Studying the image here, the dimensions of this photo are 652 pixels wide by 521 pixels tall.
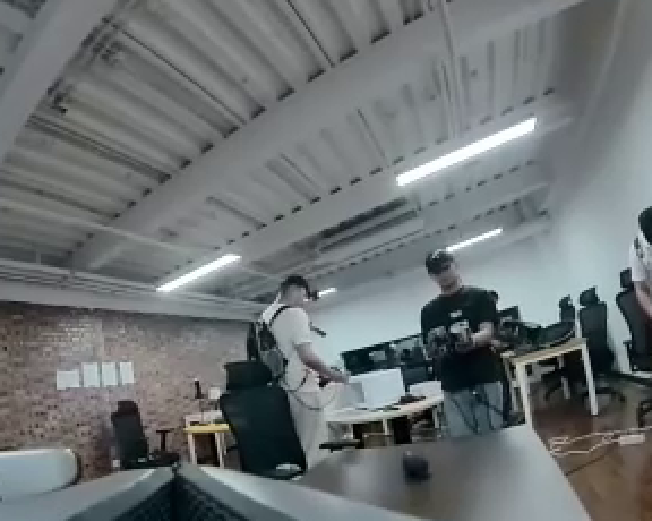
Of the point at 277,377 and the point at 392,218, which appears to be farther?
the point at 392,218

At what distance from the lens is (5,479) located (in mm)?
90

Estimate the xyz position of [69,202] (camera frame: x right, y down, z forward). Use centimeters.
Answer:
(-225.7, -61.3, 250.0)

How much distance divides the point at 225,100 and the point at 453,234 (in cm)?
431.0

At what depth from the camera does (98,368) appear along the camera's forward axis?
330.7cm

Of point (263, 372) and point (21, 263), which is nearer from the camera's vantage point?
point (263, 372)

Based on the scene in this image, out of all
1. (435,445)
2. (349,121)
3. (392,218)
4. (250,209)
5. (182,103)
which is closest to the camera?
(435,445)

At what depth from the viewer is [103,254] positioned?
3.02 meters

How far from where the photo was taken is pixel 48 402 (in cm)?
254.2

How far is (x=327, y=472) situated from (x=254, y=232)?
350.4 cm

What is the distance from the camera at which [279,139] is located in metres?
2.40

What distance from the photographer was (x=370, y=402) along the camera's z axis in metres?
2.47

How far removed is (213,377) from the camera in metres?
5.30

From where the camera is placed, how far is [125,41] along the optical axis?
1523 mm

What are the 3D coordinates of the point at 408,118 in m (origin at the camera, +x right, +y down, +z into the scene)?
(0.776, -1.234, 3.176)

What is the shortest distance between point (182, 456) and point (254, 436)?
10.690ft

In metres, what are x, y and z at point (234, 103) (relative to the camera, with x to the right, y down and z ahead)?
(-0.575, -1.129, 2.310)

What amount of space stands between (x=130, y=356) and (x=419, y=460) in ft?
13.36

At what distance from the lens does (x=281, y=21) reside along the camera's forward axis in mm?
1877

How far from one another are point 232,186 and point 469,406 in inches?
105.10

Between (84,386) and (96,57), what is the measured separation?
3.43m

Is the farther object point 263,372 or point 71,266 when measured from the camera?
point 71,266

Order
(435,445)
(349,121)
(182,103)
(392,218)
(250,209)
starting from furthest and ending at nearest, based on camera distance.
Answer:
(392,218), (250,209), (349,121), (182,103), (435,445)
